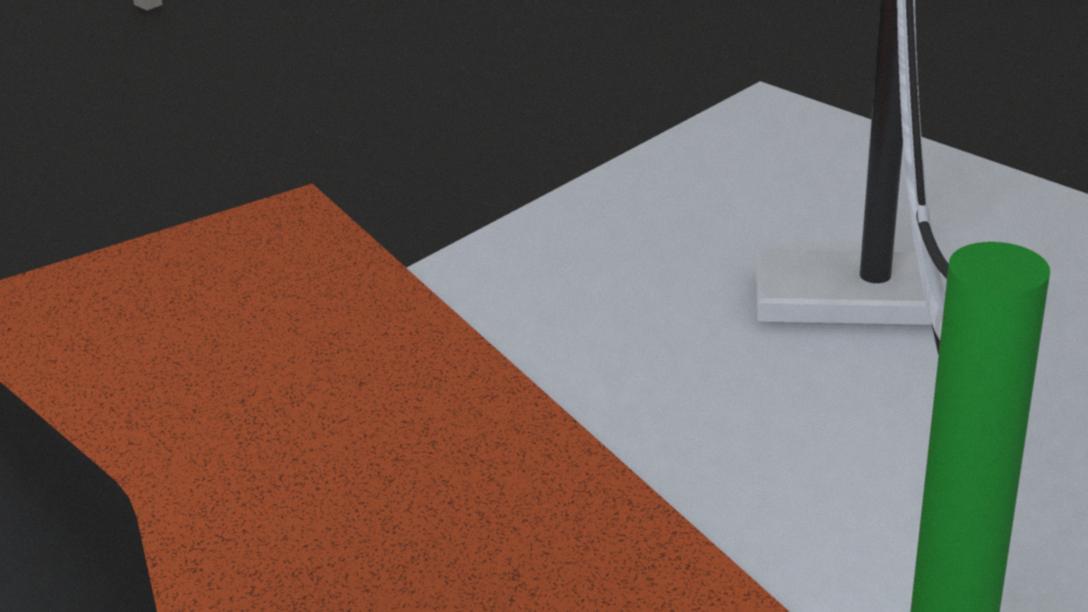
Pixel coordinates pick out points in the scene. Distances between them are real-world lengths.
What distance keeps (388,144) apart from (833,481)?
5.617 feet

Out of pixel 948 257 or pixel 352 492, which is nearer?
pixel 352 492

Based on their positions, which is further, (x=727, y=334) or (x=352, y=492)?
(x=727, y=334)

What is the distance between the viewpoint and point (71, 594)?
356 mm

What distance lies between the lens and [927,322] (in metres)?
0.858

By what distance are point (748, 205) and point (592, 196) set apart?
0.092 metres

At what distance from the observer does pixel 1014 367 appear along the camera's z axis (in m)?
0.508

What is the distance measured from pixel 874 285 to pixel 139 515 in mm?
386

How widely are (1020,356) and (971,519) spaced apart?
63mm

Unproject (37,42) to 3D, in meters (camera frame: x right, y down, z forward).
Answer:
(-0.837, -0.436, 2.766)

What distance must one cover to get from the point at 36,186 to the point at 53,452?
2069mm

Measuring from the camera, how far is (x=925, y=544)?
1.832 ft

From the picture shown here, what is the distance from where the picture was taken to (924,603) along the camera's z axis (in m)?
0.569

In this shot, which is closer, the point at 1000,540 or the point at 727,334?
the point at 1000,540

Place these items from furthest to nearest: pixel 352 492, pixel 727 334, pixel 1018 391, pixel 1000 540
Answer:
pixel 727 334
pixel 352 492
pixel 1000 540
pixel 1018 391

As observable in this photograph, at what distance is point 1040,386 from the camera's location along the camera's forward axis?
815 millimetres

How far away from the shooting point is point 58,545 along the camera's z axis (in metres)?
0.356

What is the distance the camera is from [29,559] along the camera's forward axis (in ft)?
1.148

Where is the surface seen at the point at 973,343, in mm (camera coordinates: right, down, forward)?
(130, 11, 506)

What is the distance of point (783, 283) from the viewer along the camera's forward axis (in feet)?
2.860

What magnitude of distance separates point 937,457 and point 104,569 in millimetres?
281

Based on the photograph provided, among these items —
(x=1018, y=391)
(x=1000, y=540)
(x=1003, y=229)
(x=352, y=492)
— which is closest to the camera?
(x=1018, y=391)

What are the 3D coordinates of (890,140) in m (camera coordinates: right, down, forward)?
(0.171, -0.082, 0.824)
